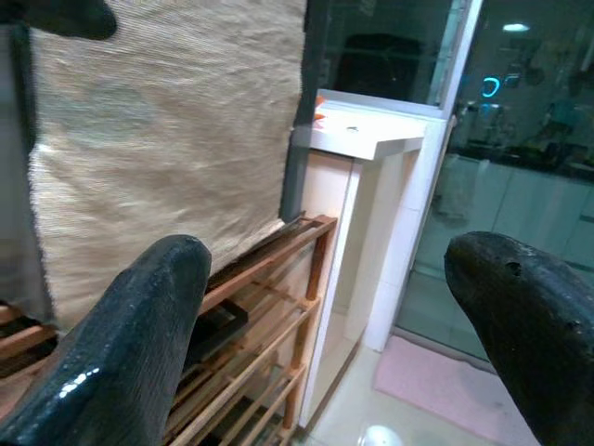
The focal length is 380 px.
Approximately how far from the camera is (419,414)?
1.037 metres

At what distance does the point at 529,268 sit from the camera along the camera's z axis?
0.072 m

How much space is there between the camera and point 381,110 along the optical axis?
1.129m

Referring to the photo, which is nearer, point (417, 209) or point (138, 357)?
point (138, 357)

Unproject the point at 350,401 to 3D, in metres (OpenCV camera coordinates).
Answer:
(0.147, 0.519, 1.057)

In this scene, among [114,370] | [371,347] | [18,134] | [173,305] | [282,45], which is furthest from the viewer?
[371,347]

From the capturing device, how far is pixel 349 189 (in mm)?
736

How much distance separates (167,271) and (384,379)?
1.211 m

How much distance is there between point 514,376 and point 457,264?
0.028 m

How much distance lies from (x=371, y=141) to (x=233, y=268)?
0.362 metres

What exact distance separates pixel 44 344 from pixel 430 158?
1027 millimetres

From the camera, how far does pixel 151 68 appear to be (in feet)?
0.939

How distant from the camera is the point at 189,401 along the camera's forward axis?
49.7cm

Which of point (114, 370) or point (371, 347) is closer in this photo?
point (114, 370)

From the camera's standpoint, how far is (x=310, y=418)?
94.0 centimetres

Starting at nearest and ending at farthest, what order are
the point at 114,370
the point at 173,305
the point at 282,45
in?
the point at 114,370 < the point at 173,305 < the point at 282,45

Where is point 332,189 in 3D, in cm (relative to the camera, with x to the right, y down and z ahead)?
(6.9, -5.7, 74.9)

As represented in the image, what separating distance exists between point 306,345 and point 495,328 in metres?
0.807

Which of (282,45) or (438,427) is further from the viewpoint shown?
(438,427)

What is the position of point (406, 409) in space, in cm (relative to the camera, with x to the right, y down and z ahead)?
(30.6, 53.8, 105.2)

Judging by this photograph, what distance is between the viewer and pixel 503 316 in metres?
0.078

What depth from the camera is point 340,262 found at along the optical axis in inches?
30.89

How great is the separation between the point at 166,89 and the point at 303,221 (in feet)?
1.444
